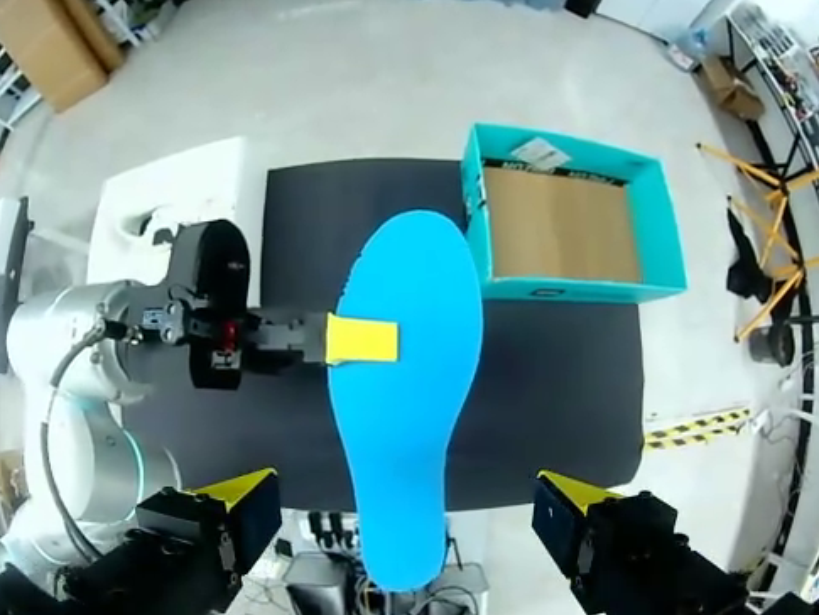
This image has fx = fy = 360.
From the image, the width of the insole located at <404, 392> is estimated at 8 centimeters.
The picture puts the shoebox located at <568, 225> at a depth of 66 centimeters.
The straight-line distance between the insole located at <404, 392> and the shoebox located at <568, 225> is 63 centimeters.
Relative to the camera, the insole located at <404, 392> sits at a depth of 21 centimeters.
